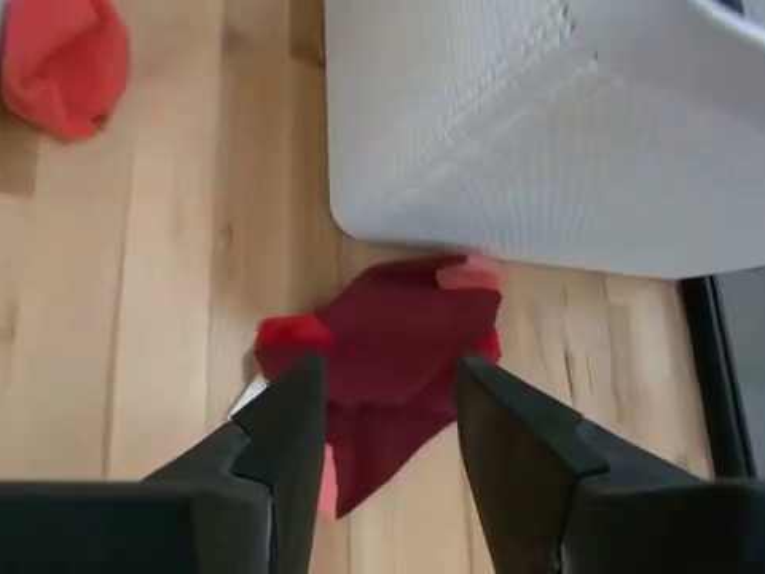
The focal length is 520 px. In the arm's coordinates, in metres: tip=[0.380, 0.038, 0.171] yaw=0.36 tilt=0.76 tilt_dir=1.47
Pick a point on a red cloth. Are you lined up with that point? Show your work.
Red cloth: at (391, 335)
Where the gripper would land if it went straight down: (223, 422)
Error right in the image ≈ 0.083 m
Error up in the image ≈ 0.047 m
Image right, in the arm's axes = (cos(yaw), sin(yaw)) = (cos(0.36), sin(0.36)) = (0.936, 0.352)
Image up, in the arm's axes = (-sin(yaw), cos(yaw)) = (-0.352, 0.936)
Move = error right · image right + error up · image up = 0.083 · (0.936, 0.352) + 0.047 · (-0.352, 0.936) = (0.061, 0.073) m
Goal = tip + move = (0.380, 0.038) + (0.061, 0.073) = (0.441, 0.111) m
Length of the move = √(0.061² + 0.073²) = 0.095 m
Lined up (within 0.02 m)? 0.095 ≥ 0.02, so no
